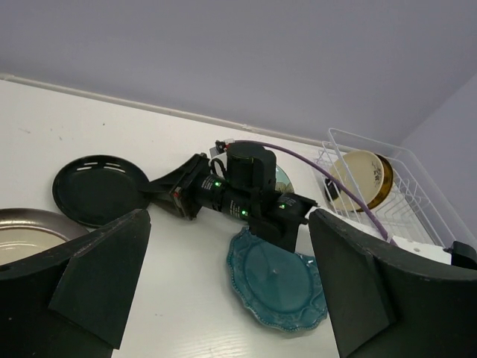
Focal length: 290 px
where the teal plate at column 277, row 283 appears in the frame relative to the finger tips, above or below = below
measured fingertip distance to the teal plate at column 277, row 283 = 39.2 cm
